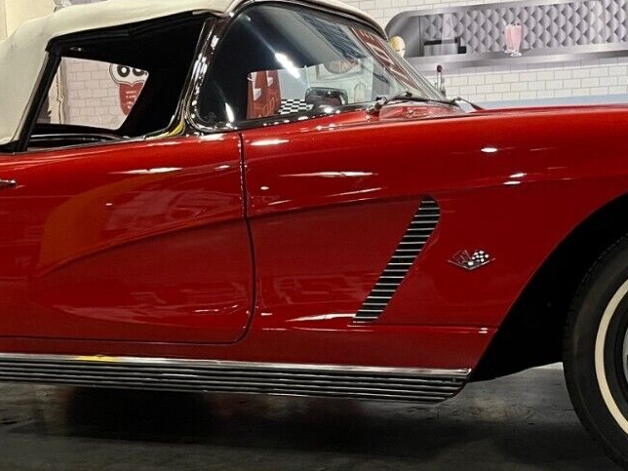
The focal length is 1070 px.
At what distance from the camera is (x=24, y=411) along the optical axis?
13.9 ft

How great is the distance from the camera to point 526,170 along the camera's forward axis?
104 inches

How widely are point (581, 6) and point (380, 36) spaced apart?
6623 millimetres

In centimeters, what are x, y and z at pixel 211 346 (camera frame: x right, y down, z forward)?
(-29, 32, 307)

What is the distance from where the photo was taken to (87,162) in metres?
3.21

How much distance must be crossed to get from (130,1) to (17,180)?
697 mm

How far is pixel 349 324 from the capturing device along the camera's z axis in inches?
113

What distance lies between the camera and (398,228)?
2782mm

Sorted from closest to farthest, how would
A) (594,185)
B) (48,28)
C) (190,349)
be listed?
1. (594,185)
2. (190,349)
3. (48,28)

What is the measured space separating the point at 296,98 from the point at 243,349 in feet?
2.49

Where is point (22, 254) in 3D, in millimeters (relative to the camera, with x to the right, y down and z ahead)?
(-875, 63, 3306)

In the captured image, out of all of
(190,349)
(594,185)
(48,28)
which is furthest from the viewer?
(48,28)

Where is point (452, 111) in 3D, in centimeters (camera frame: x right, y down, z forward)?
(46, -40, 352)

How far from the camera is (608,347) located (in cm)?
267

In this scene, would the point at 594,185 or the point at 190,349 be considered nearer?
the point at 594,185

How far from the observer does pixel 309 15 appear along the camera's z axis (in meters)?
3.60

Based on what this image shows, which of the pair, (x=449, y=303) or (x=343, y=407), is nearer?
(x=449, y=303)

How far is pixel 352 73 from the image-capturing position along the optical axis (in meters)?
3.46

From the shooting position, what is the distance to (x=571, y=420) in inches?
142

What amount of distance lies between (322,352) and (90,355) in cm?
79

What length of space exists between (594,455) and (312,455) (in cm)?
86

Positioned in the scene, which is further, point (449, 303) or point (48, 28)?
point (48, 28)

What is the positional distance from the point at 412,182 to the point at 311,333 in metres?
0.51
